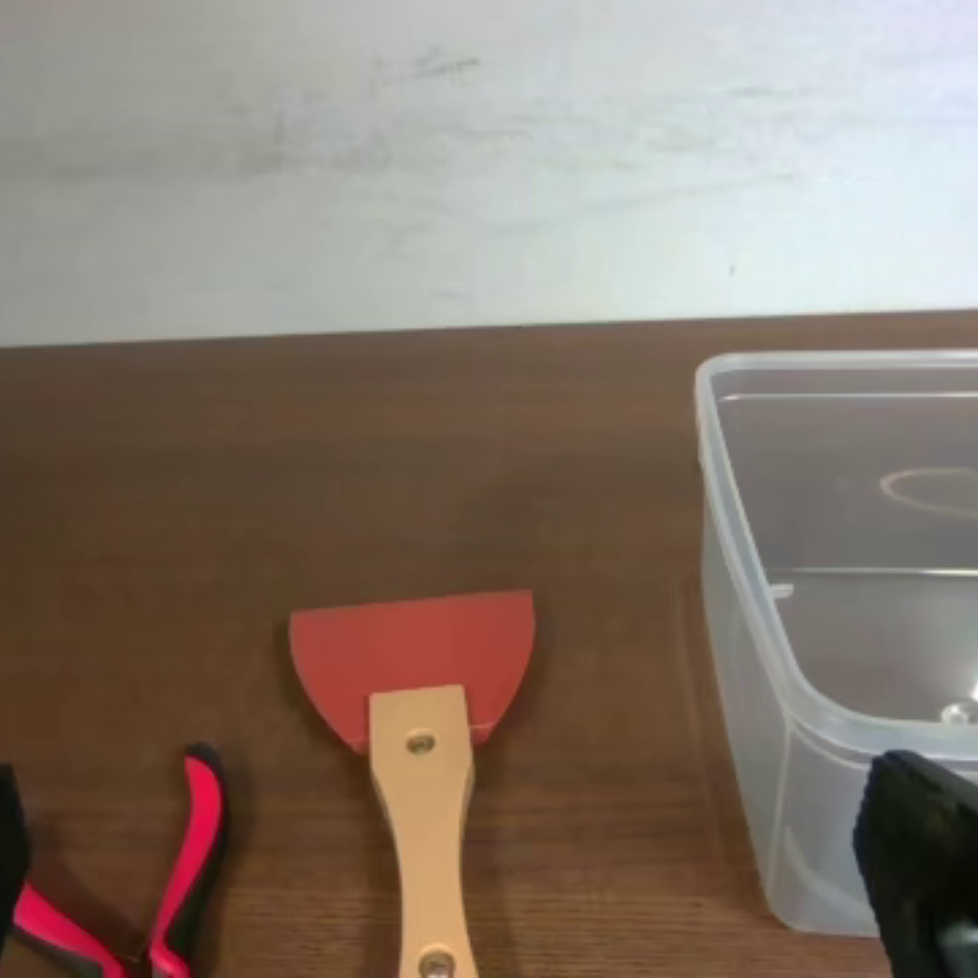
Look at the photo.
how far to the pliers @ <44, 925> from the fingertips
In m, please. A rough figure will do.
It's 0.22 metres.
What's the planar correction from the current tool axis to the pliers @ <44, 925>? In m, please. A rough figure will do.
It's 0.12 metres left and 0.15 metres down.
